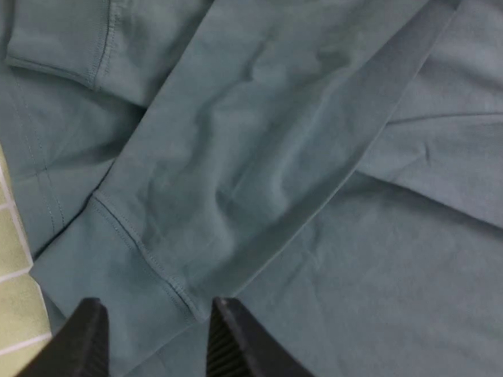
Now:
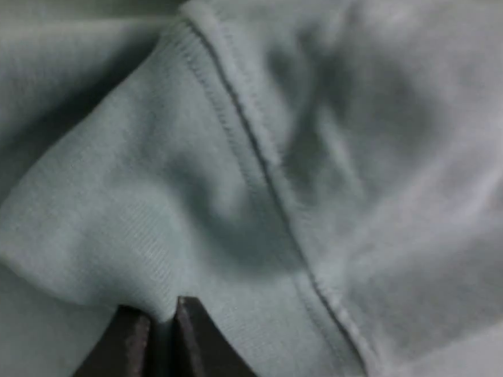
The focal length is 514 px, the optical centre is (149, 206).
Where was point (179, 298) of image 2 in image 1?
moved
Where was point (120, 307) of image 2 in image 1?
on the gripper
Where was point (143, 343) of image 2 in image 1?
on the gripper
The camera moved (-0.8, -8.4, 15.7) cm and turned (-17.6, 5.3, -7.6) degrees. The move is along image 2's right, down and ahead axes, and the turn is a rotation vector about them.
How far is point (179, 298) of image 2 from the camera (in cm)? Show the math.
Same point in image 1: it moved, so can't triangulate
Depth ≈ 11.6 cm
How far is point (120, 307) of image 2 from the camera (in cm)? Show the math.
Same point in image 1: it moves with the camera, so can't triangulate
Depth ≈ 10.9 cm
